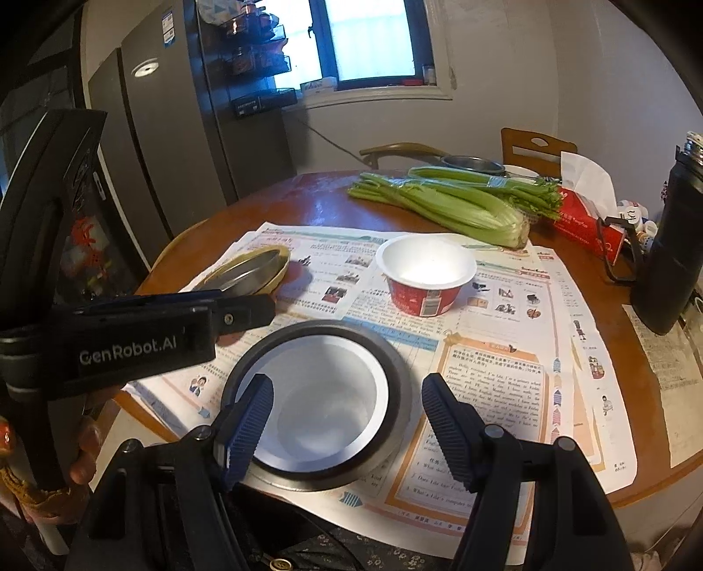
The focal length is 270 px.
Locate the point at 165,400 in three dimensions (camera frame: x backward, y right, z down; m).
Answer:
(-0.239, -0.206, 0.106)

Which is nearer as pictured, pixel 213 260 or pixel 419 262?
pixel 419 262

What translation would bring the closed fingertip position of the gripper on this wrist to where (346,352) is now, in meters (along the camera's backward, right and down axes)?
(-0.084, -0.003, 0.000)

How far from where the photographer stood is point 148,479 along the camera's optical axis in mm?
54

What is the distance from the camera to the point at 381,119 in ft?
3.866

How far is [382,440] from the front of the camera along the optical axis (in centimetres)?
15.6

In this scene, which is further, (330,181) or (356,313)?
(330,181)

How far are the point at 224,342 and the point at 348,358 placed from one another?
16.8 cm

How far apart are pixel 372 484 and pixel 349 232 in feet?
1.254

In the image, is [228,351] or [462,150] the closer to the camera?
[228,351]

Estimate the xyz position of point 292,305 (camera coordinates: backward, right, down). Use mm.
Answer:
(-329, -70, -2)

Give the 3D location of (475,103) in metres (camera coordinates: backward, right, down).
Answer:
(-0.975, 0.649, -1.042)

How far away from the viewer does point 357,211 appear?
0.522 meters

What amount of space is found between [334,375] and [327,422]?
4.2cm

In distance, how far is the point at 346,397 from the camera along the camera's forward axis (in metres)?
0.226

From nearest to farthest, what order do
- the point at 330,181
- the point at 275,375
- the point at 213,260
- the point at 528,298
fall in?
the point at 275,375
the point at 528,298
the point at 213,260
the point at 330,181

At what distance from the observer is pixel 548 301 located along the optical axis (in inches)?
10.78

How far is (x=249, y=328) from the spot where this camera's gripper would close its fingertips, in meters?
0.059

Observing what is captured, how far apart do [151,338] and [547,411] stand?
278mm

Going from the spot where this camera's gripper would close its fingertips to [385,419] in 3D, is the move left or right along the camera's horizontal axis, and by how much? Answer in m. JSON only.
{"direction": "right", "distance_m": 0.023}

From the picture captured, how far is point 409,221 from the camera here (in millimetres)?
466

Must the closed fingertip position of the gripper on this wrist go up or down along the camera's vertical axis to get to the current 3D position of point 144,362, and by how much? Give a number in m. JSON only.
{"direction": "up", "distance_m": 0.020}

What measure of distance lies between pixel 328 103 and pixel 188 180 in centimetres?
84.6

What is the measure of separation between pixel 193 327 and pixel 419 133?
59.24 inches

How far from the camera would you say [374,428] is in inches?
6.21

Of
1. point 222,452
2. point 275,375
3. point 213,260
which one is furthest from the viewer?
point 213,260

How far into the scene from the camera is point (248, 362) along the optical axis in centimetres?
21.1
